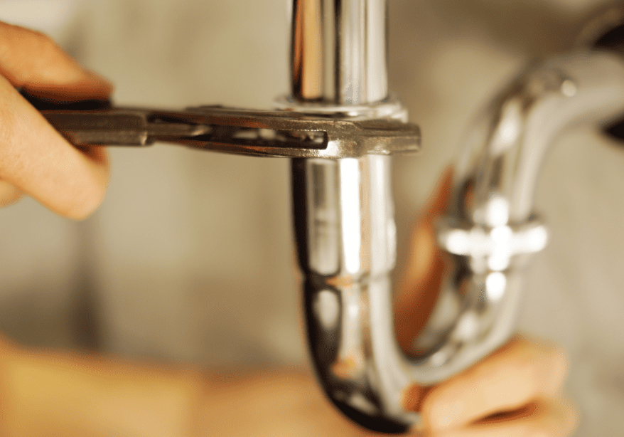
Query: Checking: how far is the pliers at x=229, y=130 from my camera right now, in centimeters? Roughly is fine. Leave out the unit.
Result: 26
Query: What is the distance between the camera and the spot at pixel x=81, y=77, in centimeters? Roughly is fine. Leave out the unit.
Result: 30
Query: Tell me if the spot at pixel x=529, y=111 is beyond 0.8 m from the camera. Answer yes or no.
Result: No
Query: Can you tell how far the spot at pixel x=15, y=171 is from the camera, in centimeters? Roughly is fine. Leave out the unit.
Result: 27
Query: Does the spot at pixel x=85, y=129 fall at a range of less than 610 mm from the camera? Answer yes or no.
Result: Yes
